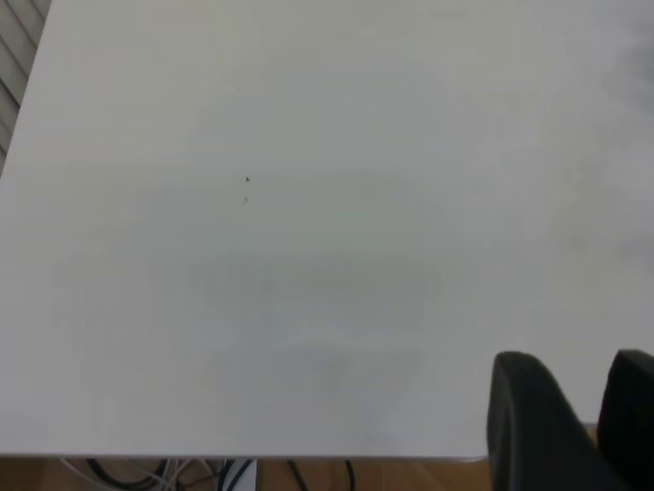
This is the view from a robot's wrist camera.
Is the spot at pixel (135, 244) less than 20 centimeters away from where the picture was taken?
No

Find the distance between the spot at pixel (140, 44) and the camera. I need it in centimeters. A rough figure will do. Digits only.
61

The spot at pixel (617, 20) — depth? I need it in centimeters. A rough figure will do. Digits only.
62

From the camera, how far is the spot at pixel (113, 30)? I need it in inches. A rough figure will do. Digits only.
25

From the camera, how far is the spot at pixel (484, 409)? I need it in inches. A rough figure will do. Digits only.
18

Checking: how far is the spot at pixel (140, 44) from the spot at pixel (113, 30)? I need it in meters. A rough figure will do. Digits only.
0.03

